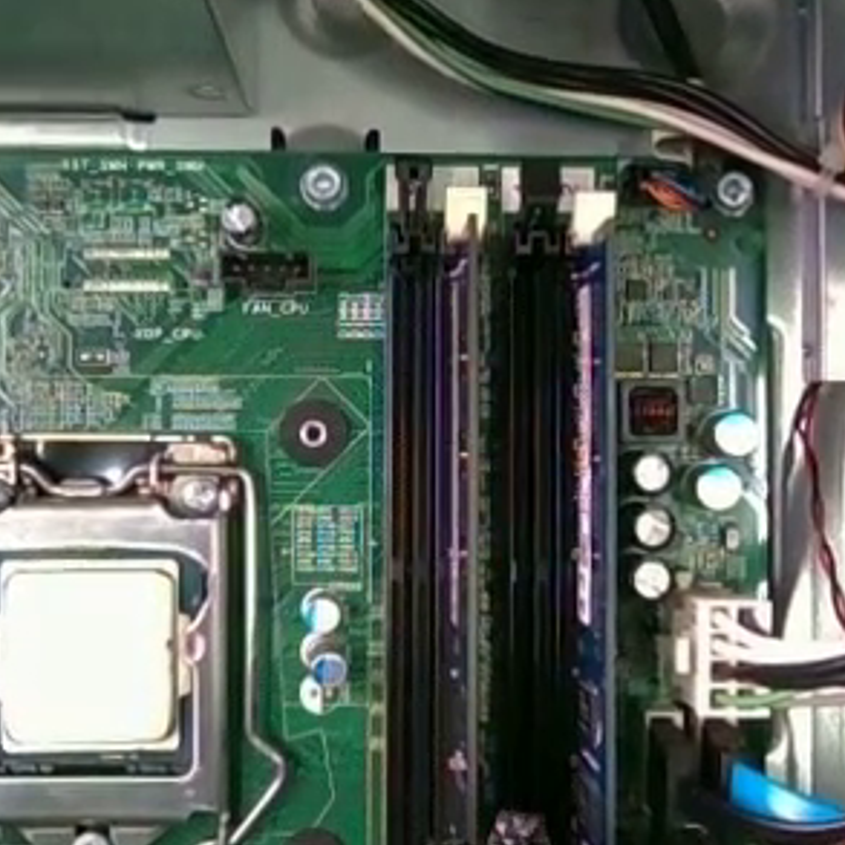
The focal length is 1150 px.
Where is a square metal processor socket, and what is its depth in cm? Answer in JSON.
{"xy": [85, 630], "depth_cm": 19.4}
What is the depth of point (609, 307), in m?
0.18
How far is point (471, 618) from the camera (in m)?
0.20
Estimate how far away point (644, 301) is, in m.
0.20
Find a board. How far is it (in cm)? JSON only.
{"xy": [47, 292], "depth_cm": 20.1}
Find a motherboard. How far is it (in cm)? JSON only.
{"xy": [36, 566], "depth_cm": 19.5}
